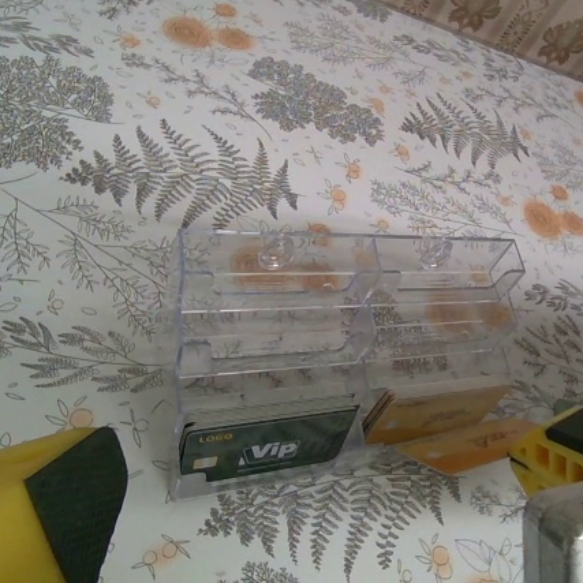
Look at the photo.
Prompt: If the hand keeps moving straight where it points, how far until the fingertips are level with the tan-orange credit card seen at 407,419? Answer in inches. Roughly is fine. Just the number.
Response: 7

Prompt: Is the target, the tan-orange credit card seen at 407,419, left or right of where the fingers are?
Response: right

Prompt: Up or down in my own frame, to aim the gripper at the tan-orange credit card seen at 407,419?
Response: down

